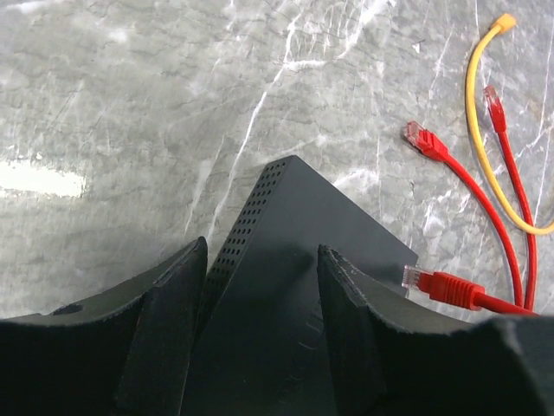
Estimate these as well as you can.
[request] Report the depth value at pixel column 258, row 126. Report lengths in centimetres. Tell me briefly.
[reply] The distance from the camera to pixel column 258, row 126 is 17.3 centimetres.
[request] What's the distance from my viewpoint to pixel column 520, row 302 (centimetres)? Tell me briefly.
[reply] In camera coordinates, pixel column 520, row 302 has a depth of 29.2 centimetres.
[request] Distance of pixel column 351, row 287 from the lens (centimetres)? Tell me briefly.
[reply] The distance from the camera to pixel column 351, row 287 is 9.5 centimetres.
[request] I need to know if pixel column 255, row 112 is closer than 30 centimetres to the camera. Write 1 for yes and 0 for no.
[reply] 1
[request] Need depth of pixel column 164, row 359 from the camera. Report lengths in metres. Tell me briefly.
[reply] Pixel column 164, row 359 appears at a camera distance of 0.094 metres.
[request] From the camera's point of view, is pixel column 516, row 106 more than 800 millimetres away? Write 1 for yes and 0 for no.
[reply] 0
